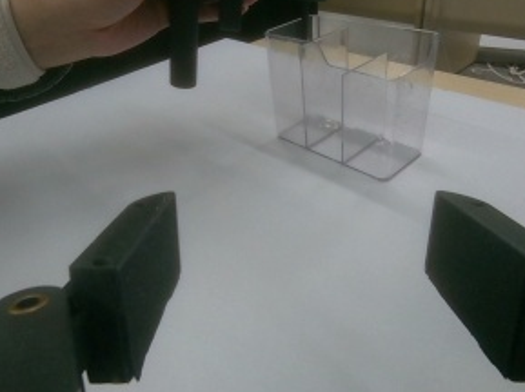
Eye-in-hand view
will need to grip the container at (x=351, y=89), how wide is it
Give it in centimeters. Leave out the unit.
13.3
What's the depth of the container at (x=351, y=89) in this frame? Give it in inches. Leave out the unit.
11.4
